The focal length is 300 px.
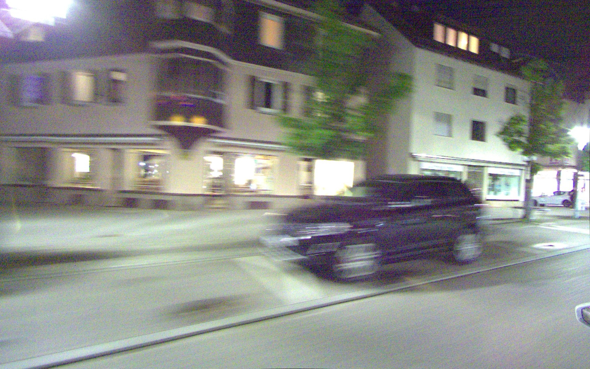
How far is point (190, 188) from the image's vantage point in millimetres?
13006

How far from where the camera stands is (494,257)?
6.36 m

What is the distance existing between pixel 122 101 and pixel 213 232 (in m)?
9.49

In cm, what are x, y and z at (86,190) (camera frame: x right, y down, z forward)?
(-986, 15, 1413)

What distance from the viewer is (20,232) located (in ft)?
21.9

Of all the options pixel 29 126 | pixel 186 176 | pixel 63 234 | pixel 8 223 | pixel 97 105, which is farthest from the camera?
pixel 29 126

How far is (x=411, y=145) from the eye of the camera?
18.2 meters

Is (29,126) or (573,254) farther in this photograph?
(29,126)

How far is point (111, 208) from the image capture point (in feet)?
36.8

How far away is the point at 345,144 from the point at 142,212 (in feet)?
24.5

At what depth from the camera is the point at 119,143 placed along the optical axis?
13.6m

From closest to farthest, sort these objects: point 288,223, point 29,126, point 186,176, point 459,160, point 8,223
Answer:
point 288,223 < point 8,223 < point 186,176 < point 29,126 < point 459,160

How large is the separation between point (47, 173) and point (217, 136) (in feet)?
32.4

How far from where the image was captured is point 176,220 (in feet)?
30.0

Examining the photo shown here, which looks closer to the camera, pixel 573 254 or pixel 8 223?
pixel 573 254

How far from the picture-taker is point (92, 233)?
22.7ft

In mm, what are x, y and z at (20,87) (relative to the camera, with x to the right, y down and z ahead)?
(-13741, -4731, 15021)

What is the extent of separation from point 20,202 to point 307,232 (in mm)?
13660

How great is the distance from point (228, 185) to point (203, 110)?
3.38 metres

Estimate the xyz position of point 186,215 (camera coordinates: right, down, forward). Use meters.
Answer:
(-3.67, 0.93, 10.02)

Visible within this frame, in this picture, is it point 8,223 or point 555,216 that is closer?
point 8,223

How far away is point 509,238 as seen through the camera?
27.9 feet

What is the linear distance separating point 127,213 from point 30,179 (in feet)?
29.1
